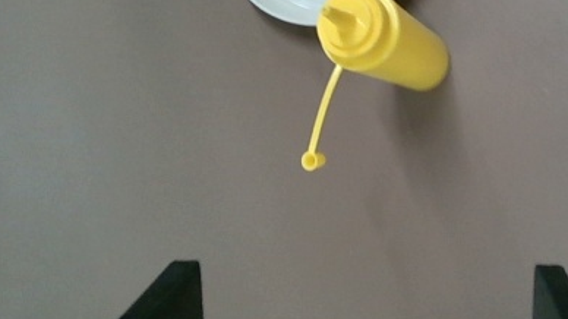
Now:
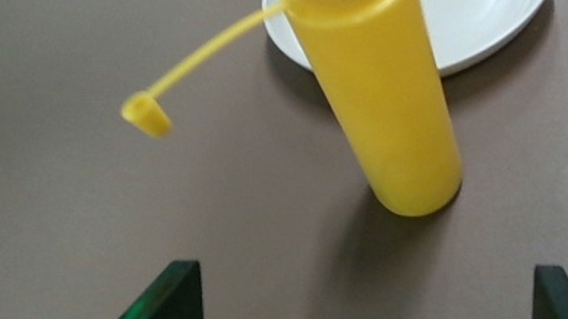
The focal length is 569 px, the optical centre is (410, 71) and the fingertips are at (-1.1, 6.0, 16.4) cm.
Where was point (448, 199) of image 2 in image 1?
[446, 70]
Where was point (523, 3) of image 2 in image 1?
out of view
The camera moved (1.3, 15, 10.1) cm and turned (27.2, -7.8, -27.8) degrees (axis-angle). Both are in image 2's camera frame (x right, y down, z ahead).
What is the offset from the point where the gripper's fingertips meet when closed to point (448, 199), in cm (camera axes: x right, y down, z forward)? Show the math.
In image 1: (446, 70)
Lens distortion: small
Corrected for the turn = (446, 70) rotated by (-27.2, 7.8, 27.8) degrees = (457, 395)
Shift in y = 395 - 199 = 196 px
Pixels from centre = 395 - 71 = 324 px
Depth = (focal length * move down - pixels from centre * move ahead) / shift = (569 * 15 - 324 * 10.1) / 196 = (8535 - 3272.4) / 196 = 5262.6 / 196 = 26.9 cm
Right of the camera = (x - centre x) * depth / focal length = (448 - 410) * 26.9 / 569 = 1.8 cm
Down from the camera = (y - centre y) * depth / focal length = (199 - 71) * 26.9 / 569 = 6.1 cm
From the fingertips = (right, down, depth) - fingertips = (1.8, 6.1, 26.9) - (-1.1, 6.0, 16.4) = (2.9, 0.1, 10.5) cm
Between the fingers? no
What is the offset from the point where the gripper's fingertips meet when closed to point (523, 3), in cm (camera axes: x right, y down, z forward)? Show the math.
In image 1: out of view, so can't triangulate
Depth ~ 34.8 cm
Right of the camera = (x - centre x) * depth / focal length = (523 - 410) * 34.8 / 569 = 6.9 cm
Down from the camera = (y - centre y) * depth / focal length = (3 - 71) * 34.8 / 569 = -4.2 cm
From the fingertips = (right, down, depth) - fingertips = (6.9, -4.2, 34.8) - (-1.1, 6.0, 16.4) = (8.0, -10.2, 18.4) cm
Between the fingers? no
